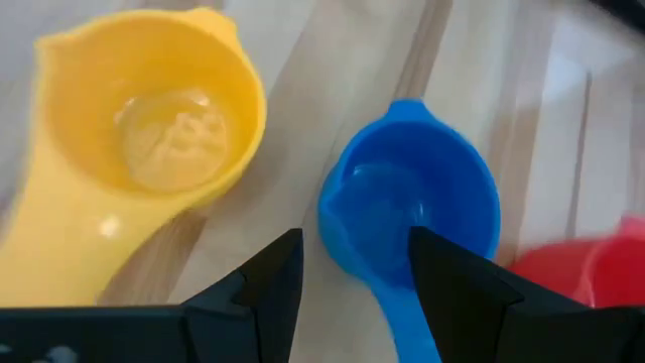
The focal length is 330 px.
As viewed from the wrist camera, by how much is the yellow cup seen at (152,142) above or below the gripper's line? Up: 22 millimetres.
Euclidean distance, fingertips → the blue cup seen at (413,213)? Around 80 millimetres.
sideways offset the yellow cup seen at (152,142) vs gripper Left: 91 millimetres.
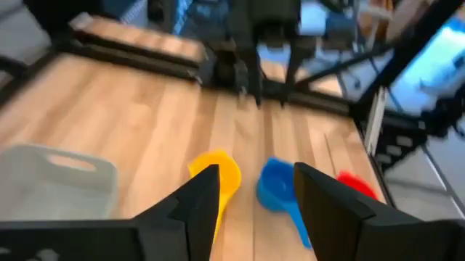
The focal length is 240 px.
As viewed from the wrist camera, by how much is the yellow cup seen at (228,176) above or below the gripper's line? Down: 138 millimetres.
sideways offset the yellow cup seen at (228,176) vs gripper Left: 21 millimetres.
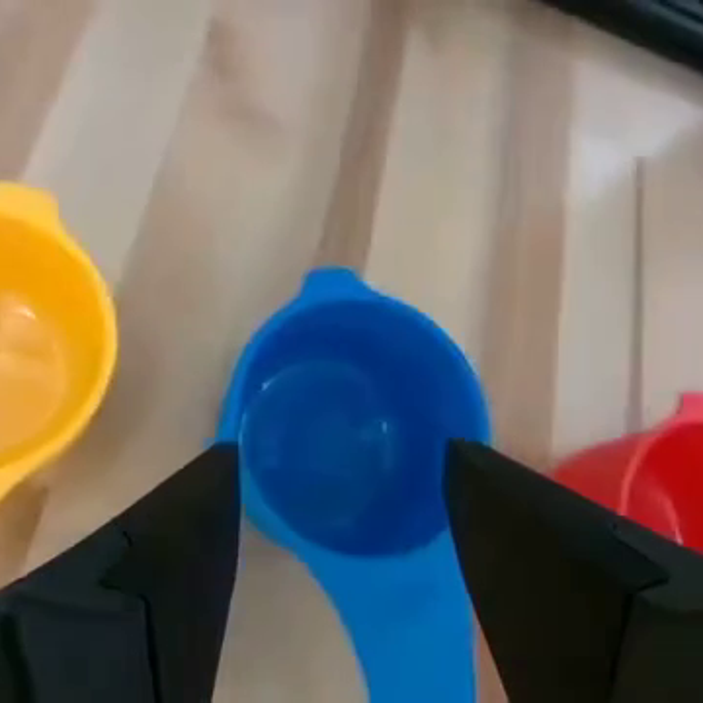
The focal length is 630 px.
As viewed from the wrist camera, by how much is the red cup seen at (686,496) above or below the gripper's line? Down: 72 millimetres.
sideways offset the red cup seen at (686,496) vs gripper Right: 139 millimetres.
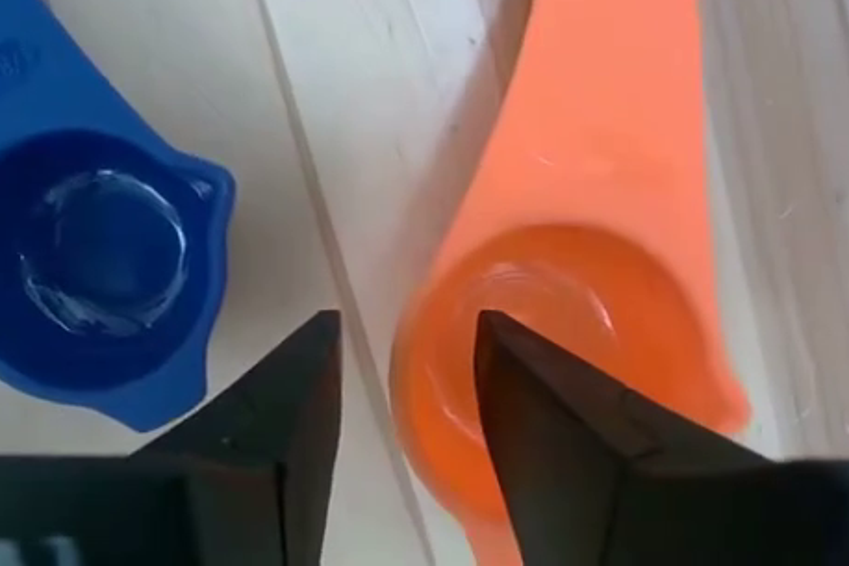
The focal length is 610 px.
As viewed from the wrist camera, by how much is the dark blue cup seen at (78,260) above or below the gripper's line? Up: 8 millimetres.
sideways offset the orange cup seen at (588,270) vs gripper Right: 35 millimetres.
